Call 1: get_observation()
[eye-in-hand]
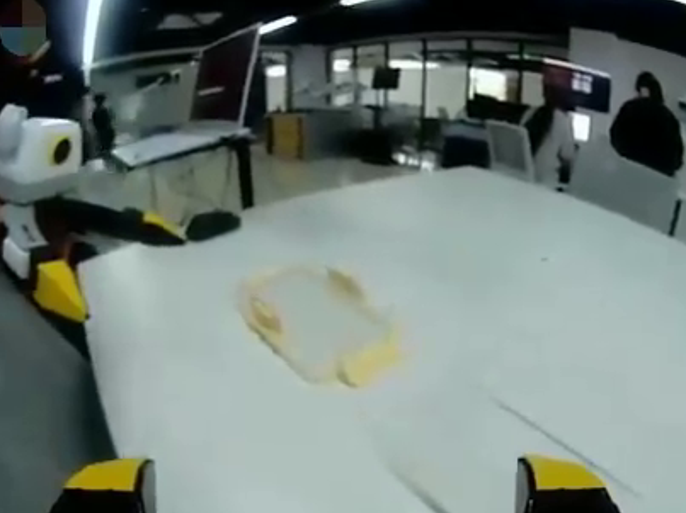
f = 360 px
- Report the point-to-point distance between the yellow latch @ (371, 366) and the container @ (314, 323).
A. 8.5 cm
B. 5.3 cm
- A
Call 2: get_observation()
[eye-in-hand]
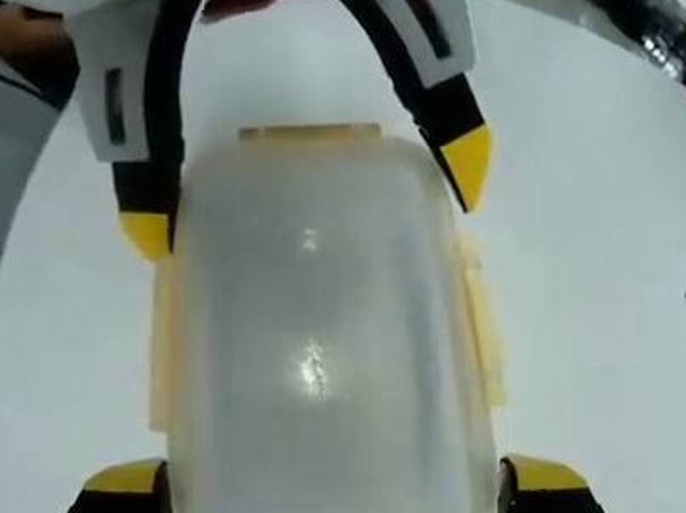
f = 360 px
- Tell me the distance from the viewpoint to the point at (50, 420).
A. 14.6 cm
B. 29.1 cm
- A
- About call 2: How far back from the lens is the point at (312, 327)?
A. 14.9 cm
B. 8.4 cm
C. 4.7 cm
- A
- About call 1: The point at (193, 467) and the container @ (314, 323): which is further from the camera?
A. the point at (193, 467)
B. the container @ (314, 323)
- B
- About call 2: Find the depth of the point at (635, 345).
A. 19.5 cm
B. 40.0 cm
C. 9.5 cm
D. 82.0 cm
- A
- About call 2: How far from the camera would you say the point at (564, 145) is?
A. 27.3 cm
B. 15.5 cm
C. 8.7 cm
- A
